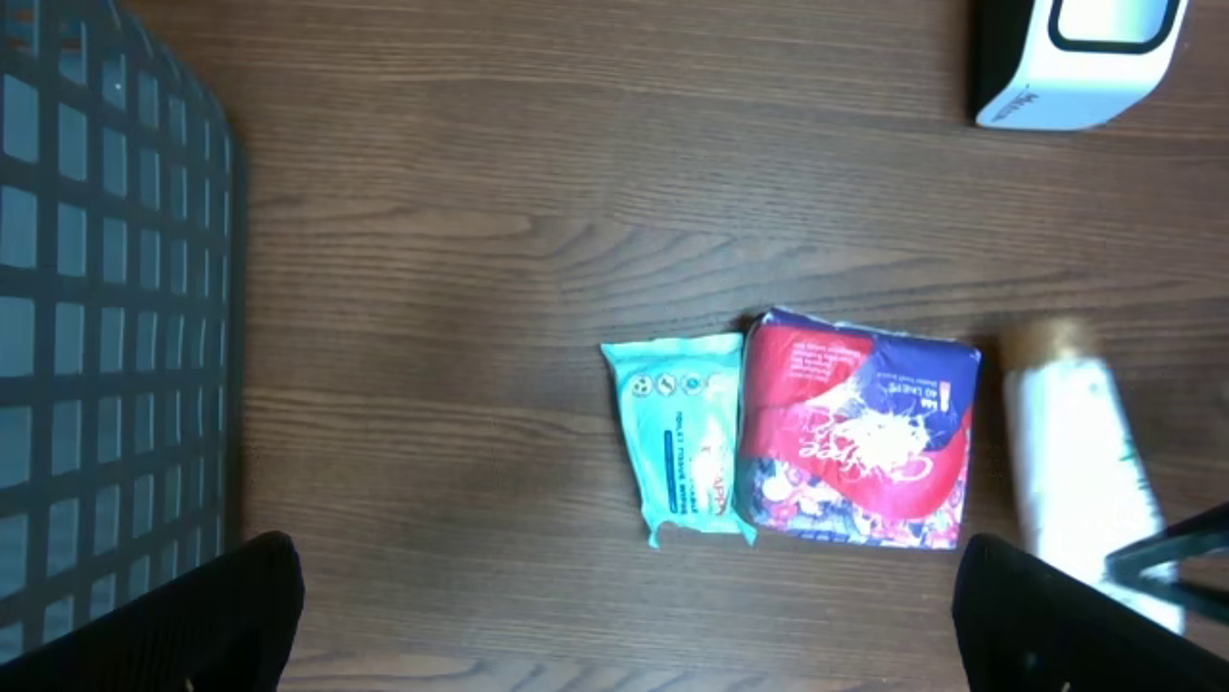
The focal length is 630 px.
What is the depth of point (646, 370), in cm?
38.1
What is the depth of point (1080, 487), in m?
0.358
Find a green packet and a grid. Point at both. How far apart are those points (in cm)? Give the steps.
Green packet: at (676, 373), depth ≈ 37.8 cm
Grid: at (121, 160), depth ≈ 25.8 cm
Difference across the image ≈ 26.1 cm
Depth difference = 37.8 − 25.8 = 12.0 cm
Straight-line distance = √(difference across the image² + depth difference²) = √(26.1² + 12.0²) = 28.7 cm
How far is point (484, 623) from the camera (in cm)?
39.8
